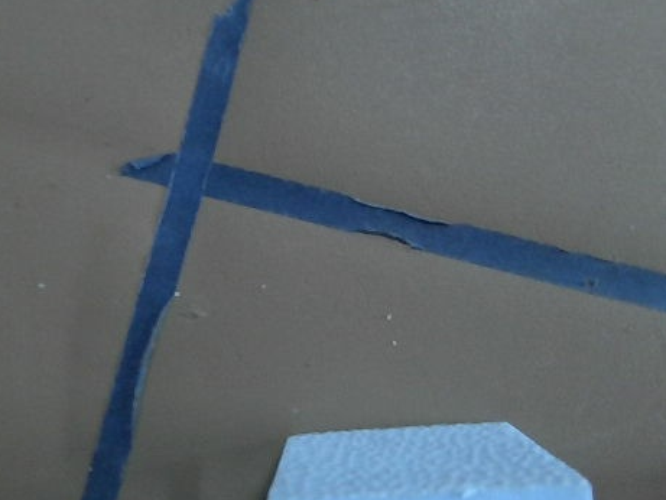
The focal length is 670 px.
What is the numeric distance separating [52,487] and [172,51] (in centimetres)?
12.7

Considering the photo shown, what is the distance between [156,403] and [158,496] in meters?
0.025

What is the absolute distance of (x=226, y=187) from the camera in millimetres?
186

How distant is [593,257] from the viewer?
0.603 feet

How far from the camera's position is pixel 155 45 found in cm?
18.8

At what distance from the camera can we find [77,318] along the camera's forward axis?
18.5 centimetres

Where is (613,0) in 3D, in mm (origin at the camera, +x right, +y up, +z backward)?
(77, 69, -187)

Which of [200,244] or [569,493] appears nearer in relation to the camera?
[569,493]

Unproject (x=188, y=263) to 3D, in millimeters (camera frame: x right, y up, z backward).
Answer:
(-40, -4, -185)

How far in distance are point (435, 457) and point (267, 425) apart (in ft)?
0.174

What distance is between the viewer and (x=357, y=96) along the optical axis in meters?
0.187

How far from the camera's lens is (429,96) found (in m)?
0.187

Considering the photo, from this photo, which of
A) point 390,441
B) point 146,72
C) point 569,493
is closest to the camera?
point 569,493

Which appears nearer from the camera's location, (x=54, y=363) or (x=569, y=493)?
(x=569, y=493)

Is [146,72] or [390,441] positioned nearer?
[390,441]

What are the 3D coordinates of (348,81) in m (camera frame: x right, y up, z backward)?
(0.004, 0.047, -0.187)

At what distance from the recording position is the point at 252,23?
0.188 meters

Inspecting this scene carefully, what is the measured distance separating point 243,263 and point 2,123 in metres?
0.080

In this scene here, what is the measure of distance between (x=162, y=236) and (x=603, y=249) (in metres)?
0.121

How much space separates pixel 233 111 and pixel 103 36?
0.043m

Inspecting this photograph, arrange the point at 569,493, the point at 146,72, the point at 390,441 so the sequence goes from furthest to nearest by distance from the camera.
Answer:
the point at 146,72
the point at 390,441
the point at 569,493

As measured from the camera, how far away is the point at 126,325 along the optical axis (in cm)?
18.5

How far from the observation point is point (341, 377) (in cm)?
18.3
